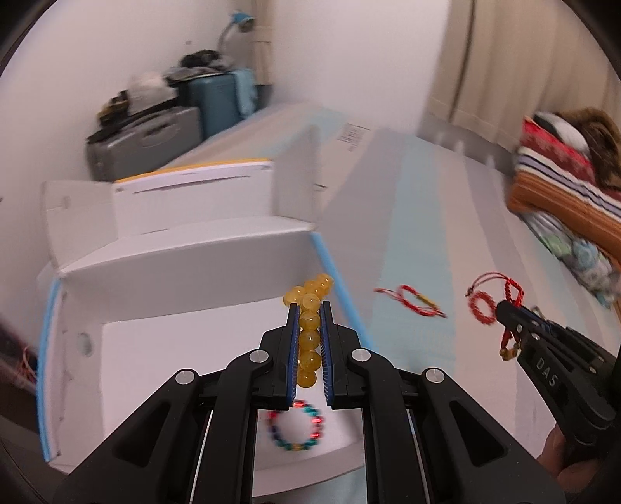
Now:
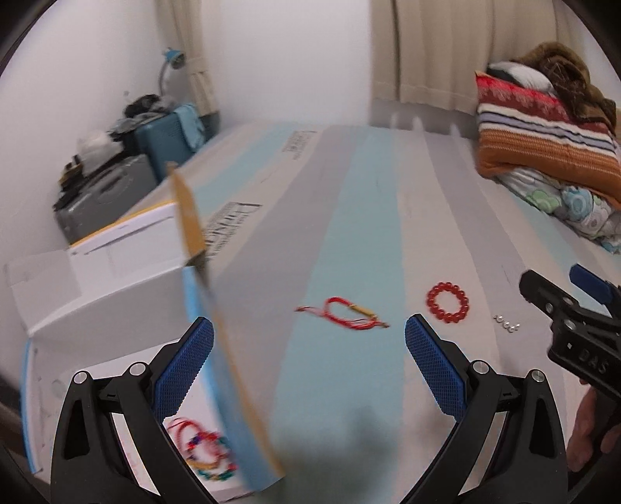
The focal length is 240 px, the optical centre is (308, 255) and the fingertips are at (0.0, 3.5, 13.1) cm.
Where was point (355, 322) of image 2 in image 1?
[422, 309]
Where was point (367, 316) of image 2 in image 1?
[430, 306]
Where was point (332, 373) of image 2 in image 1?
[407, 348]
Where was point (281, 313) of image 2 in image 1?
[361, 291]
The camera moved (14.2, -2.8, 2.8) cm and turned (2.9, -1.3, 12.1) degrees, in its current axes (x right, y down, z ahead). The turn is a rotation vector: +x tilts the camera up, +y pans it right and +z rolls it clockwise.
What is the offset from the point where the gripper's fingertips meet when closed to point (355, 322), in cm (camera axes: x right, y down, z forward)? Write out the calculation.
Same point in image 1: (422, 309)
Lens distortion: too large to triangulate
Depth by eye ≈ 31.4 cm
Right of the camera ≈ 6.3 cm
Down from the camera ≈ 9.1 cm
From the fingertips = (right, down, depth) - fingertips = (6.3, 9.1, 31.4) - (0.0, 3.5, 13.1) = (6.3, 5.6, 18.3) cm
Would closing now pinch that exact spot? no
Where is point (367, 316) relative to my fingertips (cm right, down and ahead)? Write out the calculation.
Same point in image 1: (430, 306)
Lens distortion: too large to triangulate
Depth by eye ≈ 31.9 cm
Right of the camera ≈ 8.2 cm
Down from the camera ≈ 8.5 cm
From the fingertips = (right, down, depth) - fingertips = (8.2, 8.5, 31.9) - (0.0, 3.5, 13.1) = (8.2, 5.0, 18.8) cm
Would closing now pinch that exact spot? no
